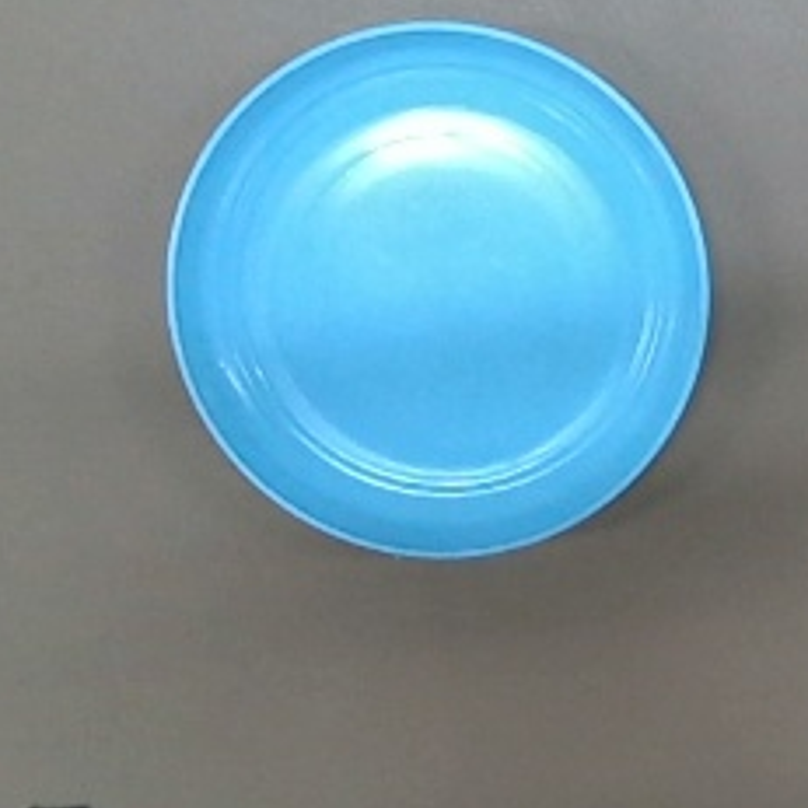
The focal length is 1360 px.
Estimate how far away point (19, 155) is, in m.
0.515
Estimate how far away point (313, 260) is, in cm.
51.3
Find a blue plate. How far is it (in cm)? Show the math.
Pixel: (435, 288)
Edge pixels: (166, 290), (711, 290)
Span in pixels = 711 − 166 = 545 px
Physical span ≈ 20.0 cm
Depth = focal length × physical span / span in pixels = 1360 × 20.0 / 545 = 49.9 cm
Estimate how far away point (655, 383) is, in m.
0.509
